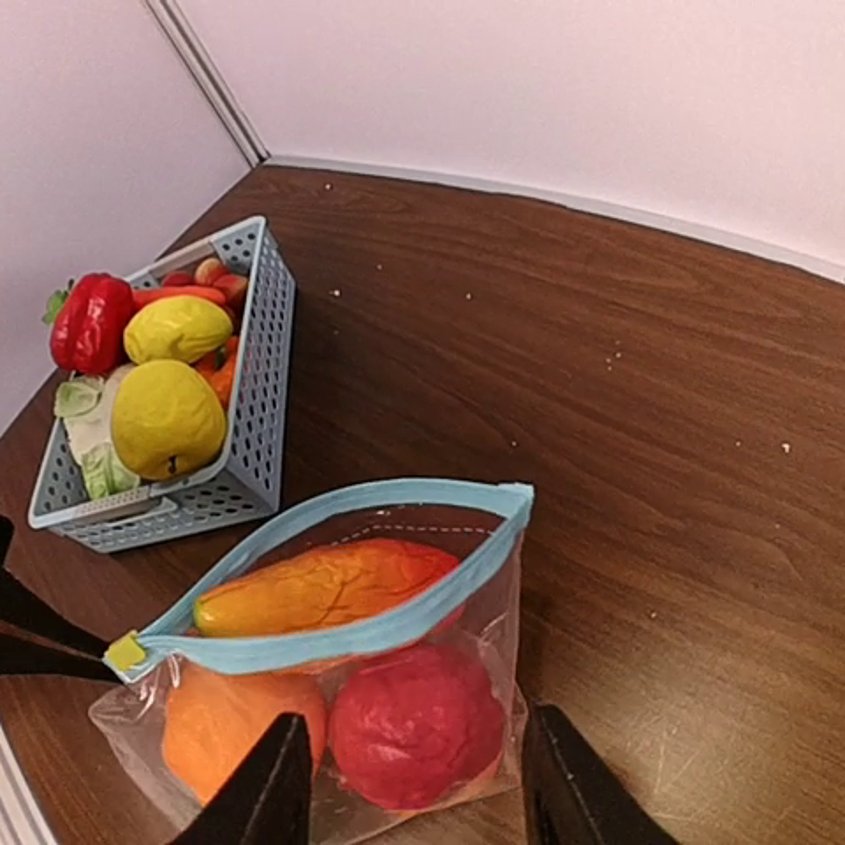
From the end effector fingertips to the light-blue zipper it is ten centimetres.
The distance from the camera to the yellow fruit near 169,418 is thirty-four centimetres.
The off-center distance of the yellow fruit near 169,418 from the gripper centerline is fifteen centimetres to the left.
